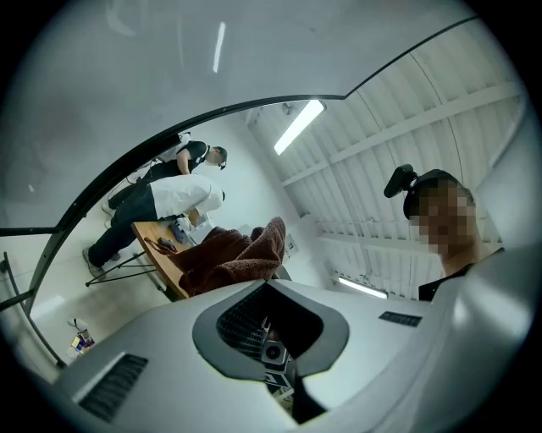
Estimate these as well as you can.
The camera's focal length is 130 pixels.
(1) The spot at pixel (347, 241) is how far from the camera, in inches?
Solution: 87.2 inches.
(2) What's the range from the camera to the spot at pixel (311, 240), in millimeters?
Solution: 2963 millimeters.
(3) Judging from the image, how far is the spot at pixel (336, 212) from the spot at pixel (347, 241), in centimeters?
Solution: 60.3 centimeters.
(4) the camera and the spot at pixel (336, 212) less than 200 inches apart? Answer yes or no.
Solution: Yes.
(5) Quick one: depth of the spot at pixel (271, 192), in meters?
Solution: 2.738 meters.
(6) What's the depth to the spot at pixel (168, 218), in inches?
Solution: 36.9 inches.
